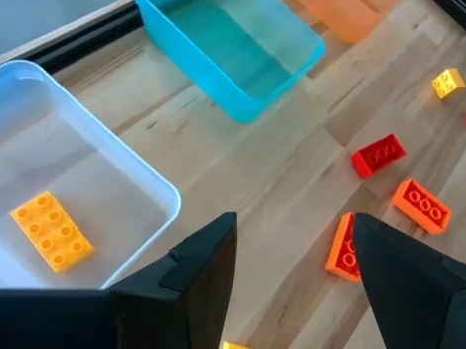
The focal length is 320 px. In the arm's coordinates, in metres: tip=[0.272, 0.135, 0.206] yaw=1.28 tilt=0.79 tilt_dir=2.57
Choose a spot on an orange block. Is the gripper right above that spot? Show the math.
Orange block: pixel (415, 201)
Spot straight below the gripper: (219, 281)
Gap right in the picture: about 0.223 m
Gap up in the picture: about 0.093 m
Picture right, in the arm's axes = (cos(yaw), sin(yaw)) = (cos(1.28), sin(1.28)) = (0.287, 0.958)
Picture up, in the arm's axes = (-sin(yaw), cos(yaw)) = (-0.958, 0.287)
Move = gap right * picture right + gap up * picture up = 0.223 * (0.287, 0.958) + 0.093 * (-0.958, 0.287) = (-0.025, 0.240) m
Goal = tip + move = (0.272, 0.135) + (-0.025, 0.240) = (0.247, 0.375) m
Distance to move = sqrt((-0.025)^2 + 0.240^2) = 0.241 m
Lined up (within 0.02 m)? 0.241 >= 0.02, so no
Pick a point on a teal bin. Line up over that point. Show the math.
Teal bin: pixel (233, 36)
Spot straight below the gripper: (219, 281)
Gap right in the picture: about -0.003 m
Gap up in the picture: about 0.300 m
Picture right, in the arm's axes = (cos(yaw), sin(yaw)) = (cos(1.28), sin(1.28)) = (0.287, 0.958)
Picture up, in the arm's axes = (-sin(yaw), cos(yaw)) = (-0.958, 0.287)
Move = gap right * picture right + gap up * picture up = -0.003 * (0.287, 0.958) + 0.300 * (-0.958, 0.287) = (-0.288, 0.083) m
Goal = tip + move = (0.272, 0.135) + (-0.288, 0.083) = (-0.016, 0.218) m
Distance to move = sqrt((-0.288)^2 + 0.083^2) = 0.300 m
Lined up before moving (within 0.02 m)? 0.300 >= 0.02, so no
